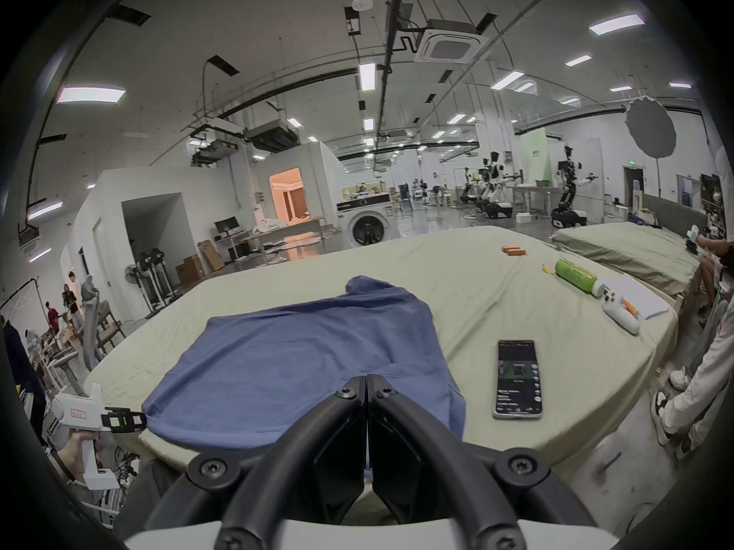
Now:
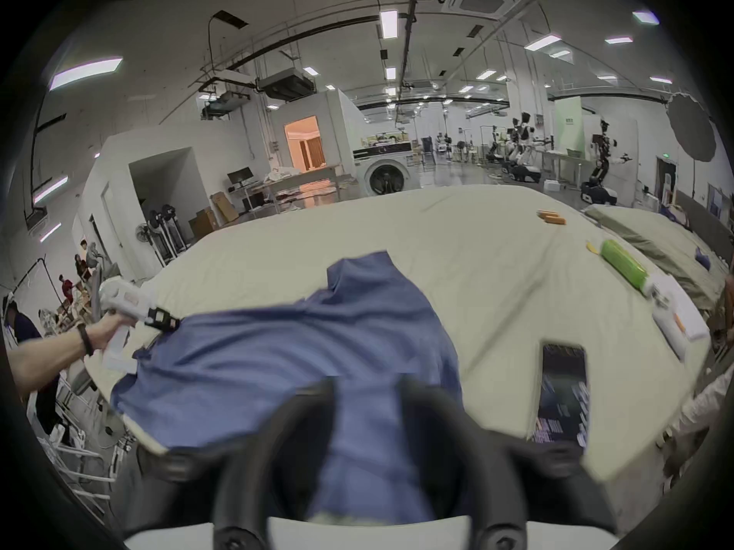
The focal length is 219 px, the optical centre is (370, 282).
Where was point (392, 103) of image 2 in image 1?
[370, 153]
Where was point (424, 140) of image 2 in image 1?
[401, 187]
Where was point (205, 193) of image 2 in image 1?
[192, 240]
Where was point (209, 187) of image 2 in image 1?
[196, 235]
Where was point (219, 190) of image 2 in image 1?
[206, 239]
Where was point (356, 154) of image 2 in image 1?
[339, 207]
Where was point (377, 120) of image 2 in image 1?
[356, 169]
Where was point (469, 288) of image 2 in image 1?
[441, 313]
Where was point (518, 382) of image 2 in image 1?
[481, 370]
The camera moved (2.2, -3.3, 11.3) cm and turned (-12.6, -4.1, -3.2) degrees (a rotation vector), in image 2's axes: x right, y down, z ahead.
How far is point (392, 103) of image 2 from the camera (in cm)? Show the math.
Match in image 1: (370, 153)
Lens distortion: too large to triangulate
Depth by eye ≈ 635.7 cm
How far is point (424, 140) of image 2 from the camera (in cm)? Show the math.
Match in image 1: (401, 187)
Lens distortion: too large to triangulate
Depth by eye ≈ 695.4 cm
